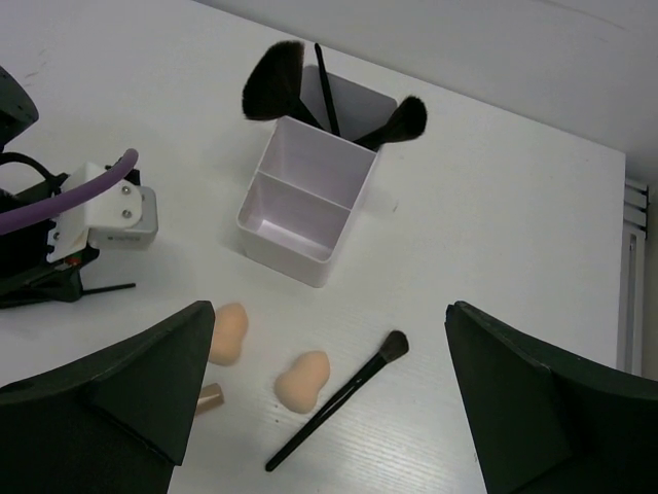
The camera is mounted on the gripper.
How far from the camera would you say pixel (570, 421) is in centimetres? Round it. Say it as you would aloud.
seven centimetres

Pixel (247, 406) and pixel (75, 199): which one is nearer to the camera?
pixel (75, 199)

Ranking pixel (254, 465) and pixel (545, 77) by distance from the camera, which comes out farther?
pixel (545, 77)

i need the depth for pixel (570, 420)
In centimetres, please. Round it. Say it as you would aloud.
seven centimetres

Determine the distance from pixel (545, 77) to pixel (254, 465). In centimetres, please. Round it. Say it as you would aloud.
fifty-four centimetres

